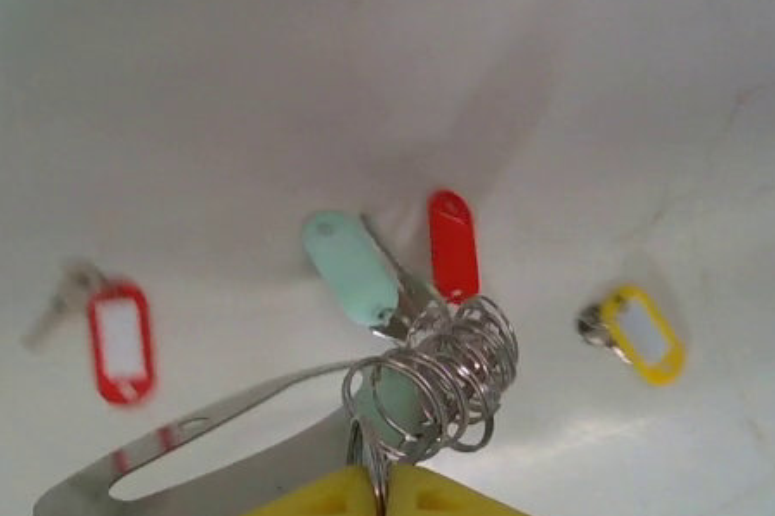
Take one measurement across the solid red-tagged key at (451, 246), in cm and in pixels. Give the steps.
True size: about 1.8 cm
Opposite edges: (430, 249), (475, 244)
Size in pixels = sqrt((475 - 430)^2 + (249 - 244)^2) = 45 px
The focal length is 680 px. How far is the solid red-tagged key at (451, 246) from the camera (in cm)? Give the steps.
Distance from the camera = focal length * true size / size in pixels = 680 * 1.8 / 45 = 27.2 cm
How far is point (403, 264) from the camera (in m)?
0.274
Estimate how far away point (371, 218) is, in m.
0.270
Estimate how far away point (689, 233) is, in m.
0.287
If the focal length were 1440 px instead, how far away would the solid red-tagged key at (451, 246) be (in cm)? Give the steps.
Distance from the camera = focal length * true size / size in pixels = 1440 * 1.8 / 45 = 57.6 cm
